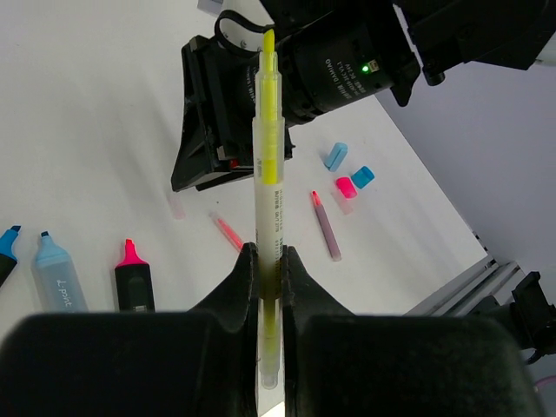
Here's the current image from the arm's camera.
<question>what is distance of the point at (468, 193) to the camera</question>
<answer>78.5 cm.</answer>
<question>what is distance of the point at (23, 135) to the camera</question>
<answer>30.1 cm.</answer>
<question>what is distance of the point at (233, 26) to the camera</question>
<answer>25.0 cm.</answer>
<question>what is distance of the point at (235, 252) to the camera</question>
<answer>35.7 cm.</answer>
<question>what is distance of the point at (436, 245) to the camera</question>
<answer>59.4 cm.</answer>
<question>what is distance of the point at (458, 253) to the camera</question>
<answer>62.2 cm.</answer>
